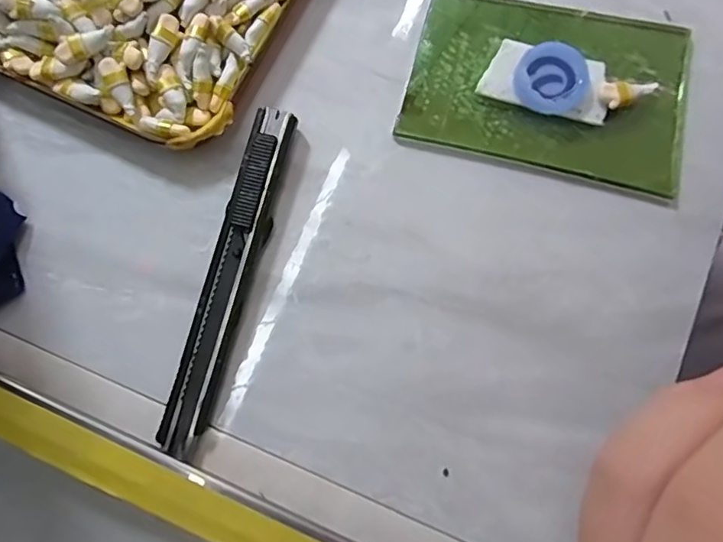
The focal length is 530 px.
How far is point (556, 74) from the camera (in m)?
0.197
